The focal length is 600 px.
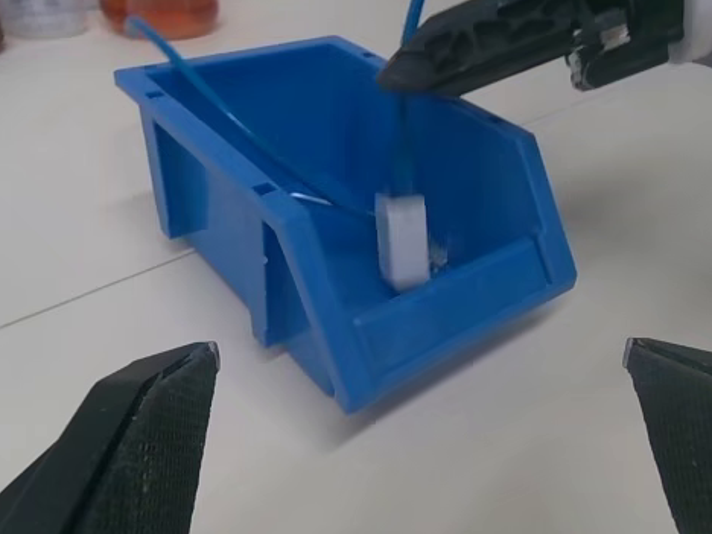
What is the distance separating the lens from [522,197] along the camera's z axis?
244mm

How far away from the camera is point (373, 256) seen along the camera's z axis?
296mm

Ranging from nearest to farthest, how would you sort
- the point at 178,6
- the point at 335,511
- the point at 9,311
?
the point at 335,511
the point at 9,311
the point at 178,6

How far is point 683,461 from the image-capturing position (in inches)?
3.23

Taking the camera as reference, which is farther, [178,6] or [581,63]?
[178,6]

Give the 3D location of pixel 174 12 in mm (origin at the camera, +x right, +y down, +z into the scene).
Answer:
(-164, -230, 560)

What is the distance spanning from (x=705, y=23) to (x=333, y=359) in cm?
16.5

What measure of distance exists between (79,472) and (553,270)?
213mm

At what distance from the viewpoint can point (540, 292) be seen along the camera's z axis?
24.3 cm

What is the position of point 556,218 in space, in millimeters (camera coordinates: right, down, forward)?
(82, -20, 245)

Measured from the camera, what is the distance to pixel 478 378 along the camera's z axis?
240 millimetres

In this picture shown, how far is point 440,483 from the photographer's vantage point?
0.659 ft

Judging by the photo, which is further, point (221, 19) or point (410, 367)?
point (221, 19)

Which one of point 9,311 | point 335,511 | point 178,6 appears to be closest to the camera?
point 335,511

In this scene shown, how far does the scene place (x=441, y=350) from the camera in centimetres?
21.7

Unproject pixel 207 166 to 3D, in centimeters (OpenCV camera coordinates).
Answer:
(-5.4, -3.7, 22.5)

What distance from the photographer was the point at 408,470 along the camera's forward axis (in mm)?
204

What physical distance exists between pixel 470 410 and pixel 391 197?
0.322ft

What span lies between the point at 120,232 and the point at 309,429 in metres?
0.159

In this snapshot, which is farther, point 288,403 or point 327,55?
point 327,55

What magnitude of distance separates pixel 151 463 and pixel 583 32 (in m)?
0.200

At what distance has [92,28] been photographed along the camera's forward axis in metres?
0.573
